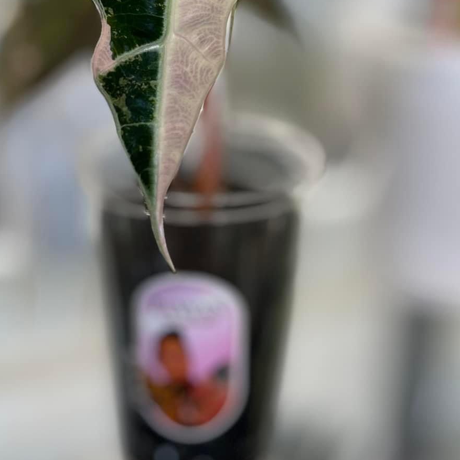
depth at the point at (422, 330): 705 mm
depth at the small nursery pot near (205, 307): 476 mm
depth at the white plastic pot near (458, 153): 596 mm
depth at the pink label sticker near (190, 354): 479 mm
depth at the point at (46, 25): 500 mm
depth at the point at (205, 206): 478 mm
